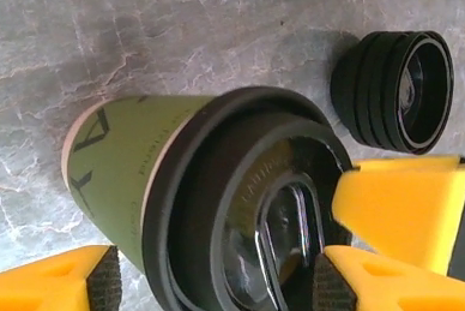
the lidded green cup at pixel (115, 156) sideways correction:
left 3.8 centimetres
